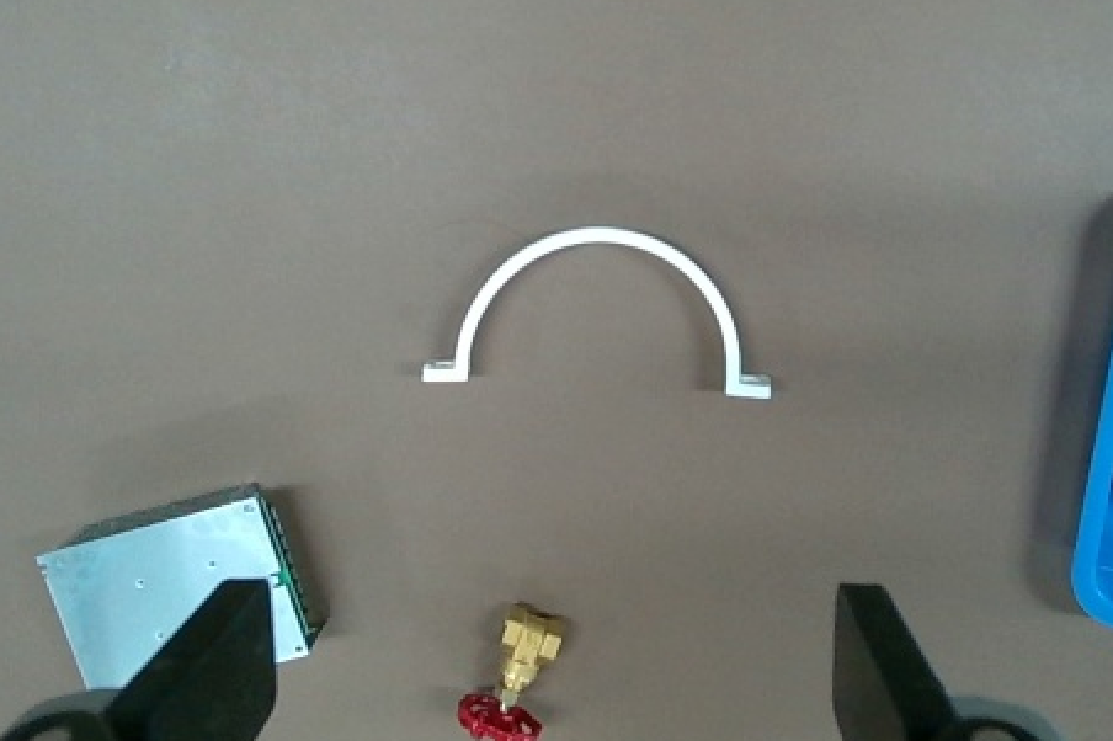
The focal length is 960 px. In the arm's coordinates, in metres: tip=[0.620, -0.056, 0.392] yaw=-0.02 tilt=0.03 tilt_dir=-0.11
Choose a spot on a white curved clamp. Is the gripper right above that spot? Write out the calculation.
White curved clamp: pixel (439, 372)
Going straight down, the gripper lands at: (575, 319)
Error right in the image ≈ -0.077 m
Error up in the image ≈ -0.025 m
Image right, in the arm's axes = (cos(yaw), sin(yaw)) = (cos(-0.02), sin(-0.02)) = (1.000, -0.020)
Image up, in the arm's axes = (-sin(yaw), cos(yaw)) = (0.020, 1.000)
Move = error right · image right + error up · image up = -0.077 · (1.000, -0.020) + (-0.025) · (0.020, 1.000) = (-0.077, -0.023) m
Target = tip + move = (0.620, -0.056) + (-0.077, -0.023) = (0.543, -0.079) m
Distance to move = √((-0.077)² + (-0.023)²) = 0.080 m
Lined up (within 0.02 m)? 0.080 ≥ 0.02, so no
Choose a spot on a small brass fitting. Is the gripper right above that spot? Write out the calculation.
Small brass fitting: pixel (533, 633)
Going straight down, the gripper lands at: (575, 319)
Error right in the image ≈ -0.029 m
Error up in the image ≈ -0.185 m
Image right, in the arm's axes = (cos(yaw), sin(yaw)) = (cos(-0.02), sin(-0.02)) = (1.000, -0.020)
Image up, in the arm's axes = (-sin(yaw), cos(yaw)) = (0.020, 1.000)
Move = error right · image right + error up · image up = -0.029 · (1.000, -0.020) + (-0.185) · (0.020, 1.000) = (-0.033, -0.184) m
Target = tip + move = (0.620, -0.056) + (-0.033, -0.184) = (0.587, -0.240) m
Distance to move = √((-0.033)² + (-0.184)²) = 0.187 m
Lined up (within 0.02 m)? 0.187 ≥ 0.02, so no
